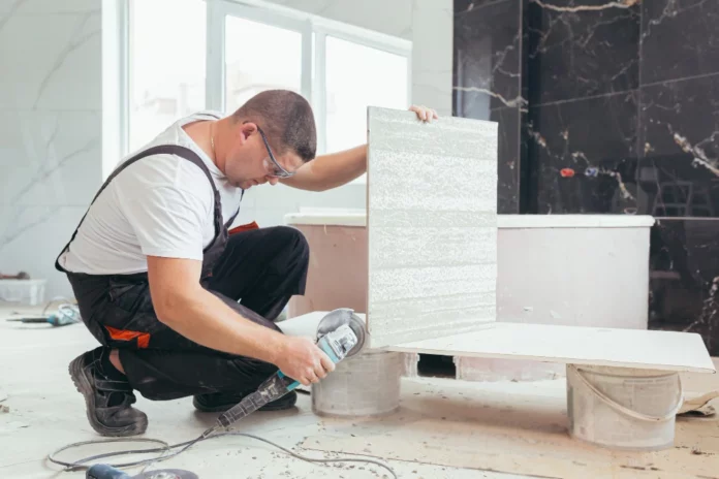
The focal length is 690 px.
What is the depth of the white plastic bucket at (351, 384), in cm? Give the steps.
Edges: (311, 386), (400, 386)
Actual size ≈ 24.5 cm
Size in pixels = 400 - 311 = 89 px
Distance from the camera = focal length · actual size / size in pixels = 690 · 24.5 / 89 = 189.9 cm
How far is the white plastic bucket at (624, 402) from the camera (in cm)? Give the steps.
Edges: (567, 406), (681, 406)
Actual size ≈ 27.2 cm
Size in pixels = 681 - 567 = 114 px
Distance from the camera = focal length · actual size / size in pixels = 690 · 27.2 / 114 = 164.6 cm
